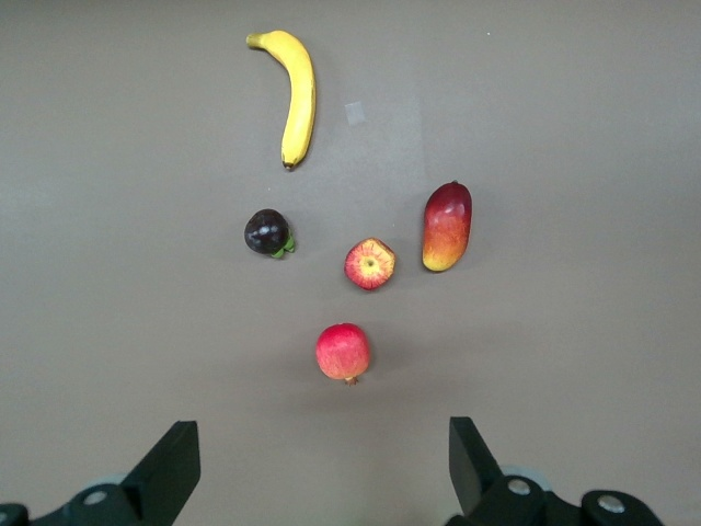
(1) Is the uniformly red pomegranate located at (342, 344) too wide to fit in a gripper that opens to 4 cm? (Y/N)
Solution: Y
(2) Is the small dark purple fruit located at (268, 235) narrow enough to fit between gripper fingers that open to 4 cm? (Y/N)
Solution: N
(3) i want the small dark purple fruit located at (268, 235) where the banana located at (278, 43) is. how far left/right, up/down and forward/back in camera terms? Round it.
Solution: 1 cm to the right, then 26 cm up, then 0 cm forward
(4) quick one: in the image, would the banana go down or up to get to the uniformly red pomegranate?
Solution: down
